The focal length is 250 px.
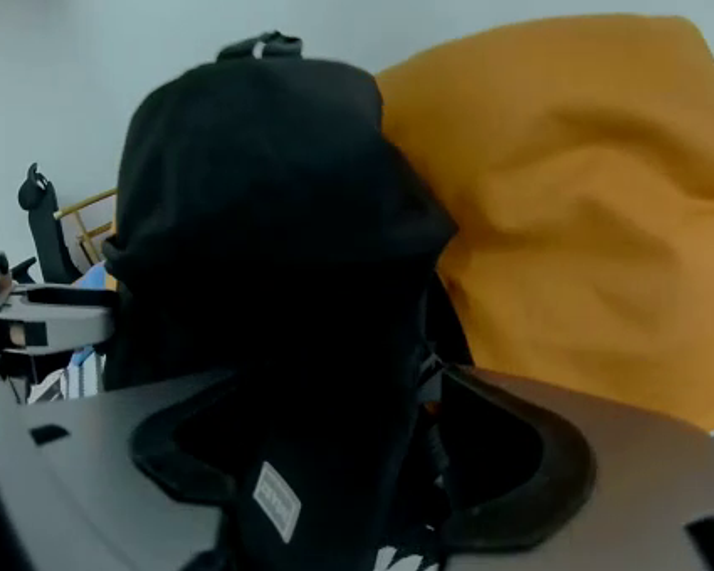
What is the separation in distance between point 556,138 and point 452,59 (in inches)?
4.24

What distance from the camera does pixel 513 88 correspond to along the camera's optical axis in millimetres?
128

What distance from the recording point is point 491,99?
138mm

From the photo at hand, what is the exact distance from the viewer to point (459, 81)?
150 mm

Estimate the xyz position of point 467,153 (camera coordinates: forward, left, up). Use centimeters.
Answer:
(16.0, -8.2, 9.4)

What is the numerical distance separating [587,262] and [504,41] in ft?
0.58

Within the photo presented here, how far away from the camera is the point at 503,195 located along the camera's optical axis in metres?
0.15

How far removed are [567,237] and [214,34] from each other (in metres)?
0.71

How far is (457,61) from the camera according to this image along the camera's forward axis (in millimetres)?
148

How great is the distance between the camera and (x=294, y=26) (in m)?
0.30

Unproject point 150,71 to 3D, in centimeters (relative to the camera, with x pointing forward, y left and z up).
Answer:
(46.2, 62.9, 61.5)

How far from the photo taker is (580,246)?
0.13 metres

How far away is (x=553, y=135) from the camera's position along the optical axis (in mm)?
125

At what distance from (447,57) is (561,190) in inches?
5.65

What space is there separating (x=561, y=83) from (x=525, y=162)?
6.3 centimetres

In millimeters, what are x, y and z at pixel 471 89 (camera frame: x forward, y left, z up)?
(146, -87, 143)

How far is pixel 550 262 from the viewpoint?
146 millimetres
